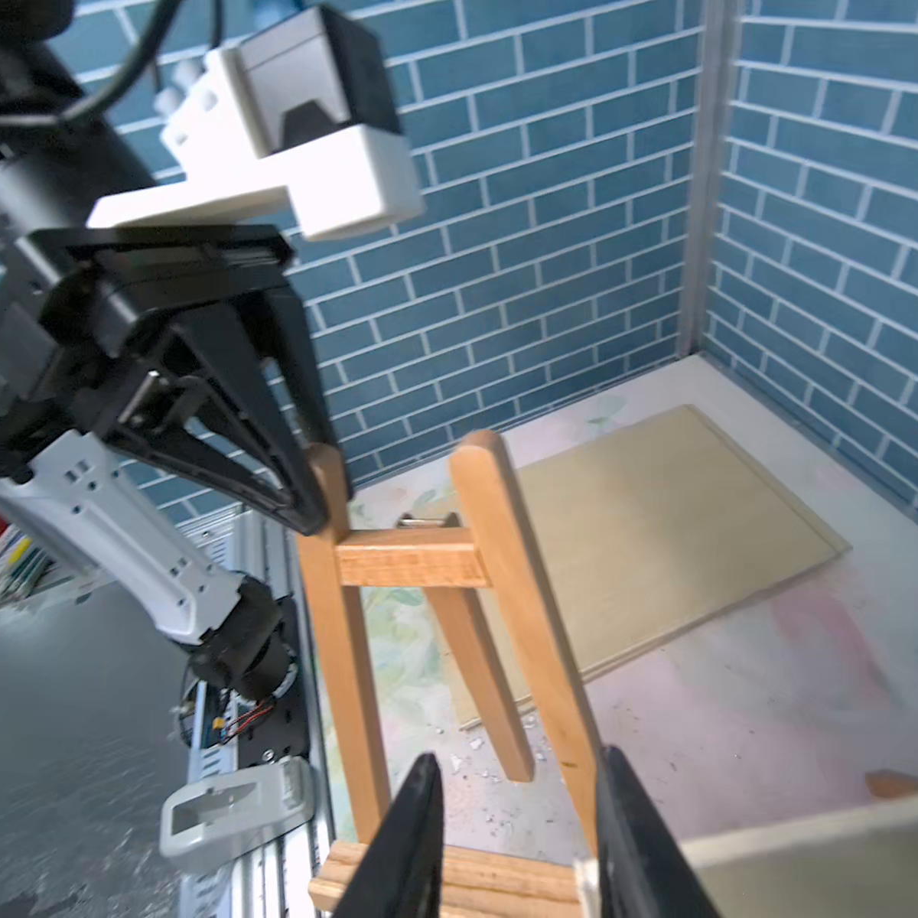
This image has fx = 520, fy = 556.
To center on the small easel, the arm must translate left.
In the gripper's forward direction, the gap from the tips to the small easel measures 9.8 cm.
